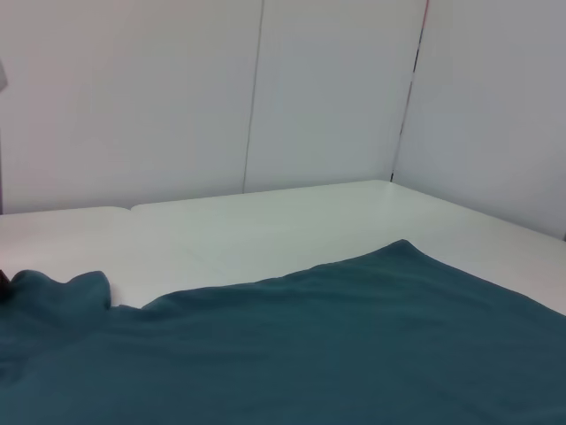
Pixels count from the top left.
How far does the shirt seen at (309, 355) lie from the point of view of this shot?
Roughly 18.0 inches.
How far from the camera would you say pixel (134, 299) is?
Roughly 20.5 inches.
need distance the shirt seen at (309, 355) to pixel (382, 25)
Roughly 29.9 inches.
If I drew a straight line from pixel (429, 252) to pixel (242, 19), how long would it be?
Roughly 18.0 inches.
